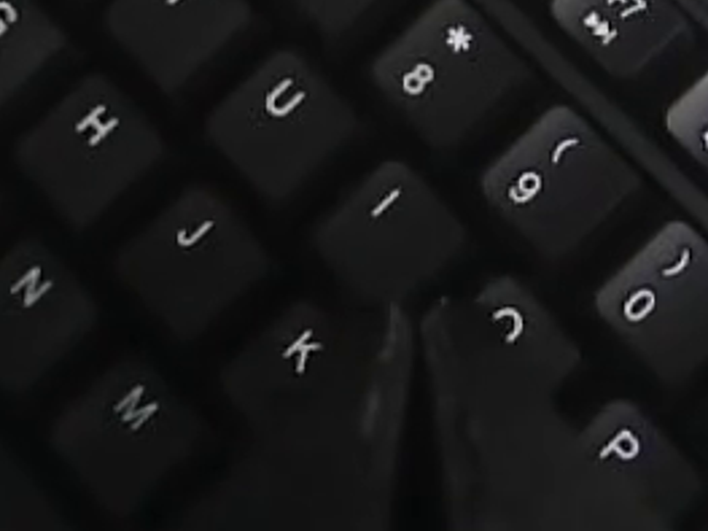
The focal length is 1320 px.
Prompt: Could you estimate how far the surface at (267, 39) is from the camera? No need to be exact.
Response: 0.16 metres

Prompt: I'm trying to tell which is farther from the camera, the surface at (493, 392) or the surface at (125, 481).
Response: The surface at (125, 481)

Prompt: Guess how far the surface at (216, 66) is from the lens. No need to be exact.
Response: 0.16 metres

Prompt: As seen in the photo, which lies farther from the camera: the surface at (598, 144) or the surface at (442, 330)?
Response: The surface at (598, 144)

